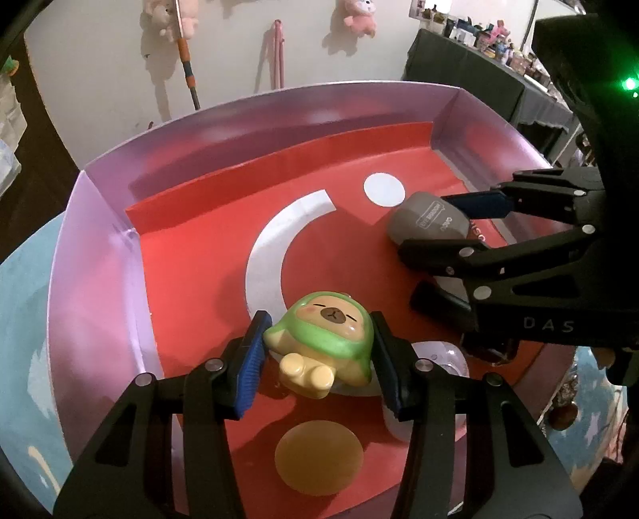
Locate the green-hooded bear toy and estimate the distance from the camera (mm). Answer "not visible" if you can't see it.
column 324, row 339, 86 mm
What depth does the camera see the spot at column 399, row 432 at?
The photo places the spot at column 399, row 432 at a depth of 84 mm.
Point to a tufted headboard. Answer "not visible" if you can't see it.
not visible
